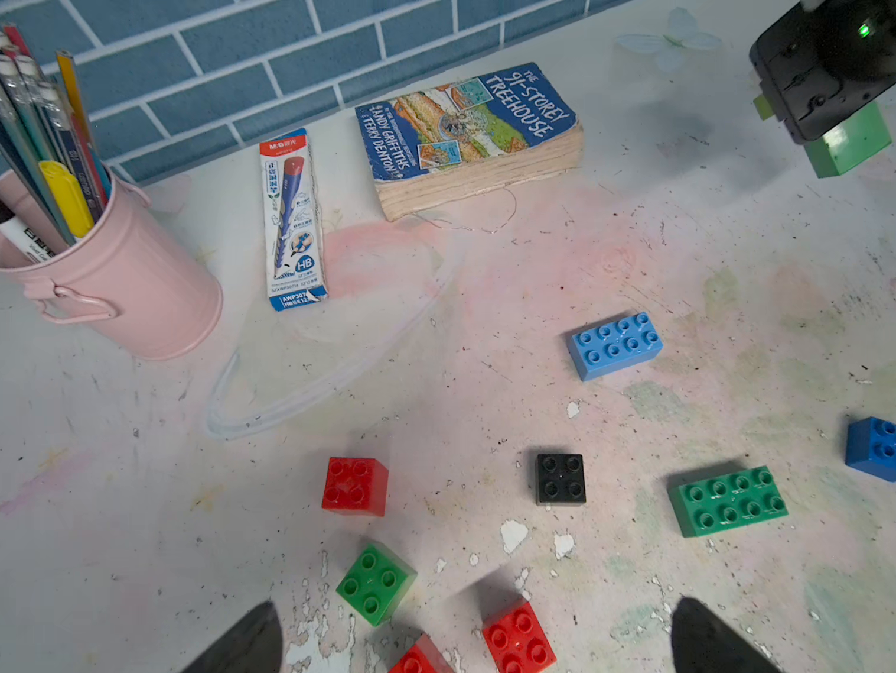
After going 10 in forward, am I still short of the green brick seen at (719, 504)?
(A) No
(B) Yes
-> (A) No
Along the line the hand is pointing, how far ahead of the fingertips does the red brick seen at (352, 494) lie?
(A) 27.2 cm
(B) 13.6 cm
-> (B) 13.6 cm
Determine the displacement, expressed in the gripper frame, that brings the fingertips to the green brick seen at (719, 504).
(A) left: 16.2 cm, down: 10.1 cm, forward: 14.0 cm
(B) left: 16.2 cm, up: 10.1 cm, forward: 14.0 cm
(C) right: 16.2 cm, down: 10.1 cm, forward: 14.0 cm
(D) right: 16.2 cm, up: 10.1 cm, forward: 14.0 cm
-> (C) right: 16.2 cm, down: 10.1 cm, forward: 14.0 cm
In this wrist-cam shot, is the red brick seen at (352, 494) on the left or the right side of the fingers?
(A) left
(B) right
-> (A) left
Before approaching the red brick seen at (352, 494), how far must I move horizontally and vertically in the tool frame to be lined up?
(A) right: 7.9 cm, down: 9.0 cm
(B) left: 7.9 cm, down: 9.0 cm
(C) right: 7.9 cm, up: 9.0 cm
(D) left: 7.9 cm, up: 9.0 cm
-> (B) left: 7.9 cm, down: 9.0 cm
